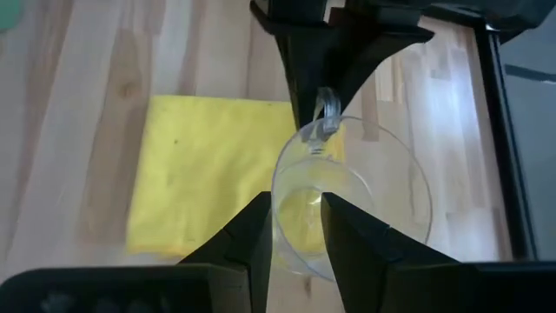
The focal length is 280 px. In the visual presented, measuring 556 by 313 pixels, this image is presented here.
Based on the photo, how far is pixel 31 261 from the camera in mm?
234

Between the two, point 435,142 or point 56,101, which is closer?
point 56,101

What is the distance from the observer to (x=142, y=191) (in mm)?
257

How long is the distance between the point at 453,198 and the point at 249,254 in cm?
37.4

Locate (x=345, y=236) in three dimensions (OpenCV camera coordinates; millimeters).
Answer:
(20, 24, 83)

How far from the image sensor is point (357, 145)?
33.9 centimetres

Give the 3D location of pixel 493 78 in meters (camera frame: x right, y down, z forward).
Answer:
(0.320, -0.113, 0.412)

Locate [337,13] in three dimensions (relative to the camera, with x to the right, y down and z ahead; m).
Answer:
(0.033, -0.077, 0.153)

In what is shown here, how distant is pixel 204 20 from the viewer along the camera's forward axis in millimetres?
328

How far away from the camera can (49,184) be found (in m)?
0.250

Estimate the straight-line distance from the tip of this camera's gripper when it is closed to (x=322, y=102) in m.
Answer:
0.067

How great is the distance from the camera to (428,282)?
0.157 ft

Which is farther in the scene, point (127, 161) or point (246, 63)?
point (246, 63)

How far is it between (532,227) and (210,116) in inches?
16.50

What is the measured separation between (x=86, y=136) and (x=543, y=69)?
2.468 metres

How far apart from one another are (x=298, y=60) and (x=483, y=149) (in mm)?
374

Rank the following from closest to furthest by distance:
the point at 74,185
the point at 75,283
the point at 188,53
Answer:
the point at 75,283 → the point at 74,185 → the point at 188,53

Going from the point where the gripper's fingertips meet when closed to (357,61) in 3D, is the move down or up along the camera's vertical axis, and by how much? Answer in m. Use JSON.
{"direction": "up", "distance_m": 0.066}

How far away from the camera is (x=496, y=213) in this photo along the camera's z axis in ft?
1.203

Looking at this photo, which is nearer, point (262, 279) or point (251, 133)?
point (262, 279)

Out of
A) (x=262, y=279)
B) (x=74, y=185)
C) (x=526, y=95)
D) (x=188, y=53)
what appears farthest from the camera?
(x=526, y=95)

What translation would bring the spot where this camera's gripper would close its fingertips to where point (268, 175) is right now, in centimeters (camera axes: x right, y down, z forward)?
(-1.9, 0.2, 17.9)

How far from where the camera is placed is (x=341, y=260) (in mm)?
86

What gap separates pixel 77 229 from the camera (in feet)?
0.810

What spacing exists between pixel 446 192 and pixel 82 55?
443 millimetres

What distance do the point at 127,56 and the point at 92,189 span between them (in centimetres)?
14.0

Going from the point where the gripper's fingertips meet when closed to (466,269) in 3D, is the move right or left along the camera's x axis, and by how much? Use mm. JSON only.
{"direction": "right", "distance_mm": 17}
